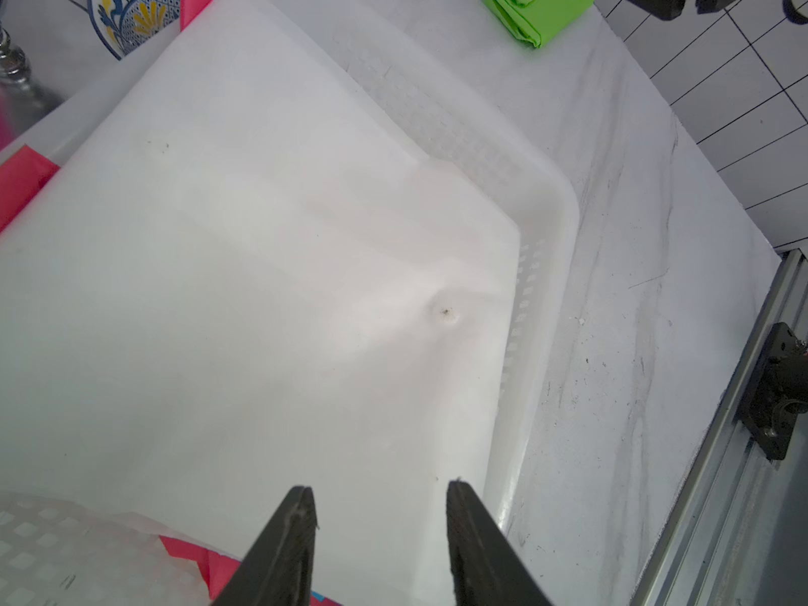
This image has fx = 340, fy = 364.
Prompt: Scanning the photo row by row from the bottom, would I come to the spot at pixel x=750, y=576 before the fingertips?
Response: yes

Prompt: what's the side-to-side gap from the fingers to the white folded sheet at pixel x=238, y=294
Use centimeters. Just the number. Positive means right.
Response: -6.7

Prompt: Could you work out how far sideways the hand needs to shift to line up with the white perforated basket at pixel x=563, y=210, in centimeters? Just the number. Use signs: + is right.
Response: 14.0

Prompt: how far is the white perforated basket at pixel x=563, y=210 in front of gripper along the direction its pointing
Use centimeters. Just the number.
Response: 18.2

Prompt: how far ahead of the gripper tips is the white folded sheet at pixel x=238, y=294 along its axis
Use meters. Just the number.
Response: 0.097

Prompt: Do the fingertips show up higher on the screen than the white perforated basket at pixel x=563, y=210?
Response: no

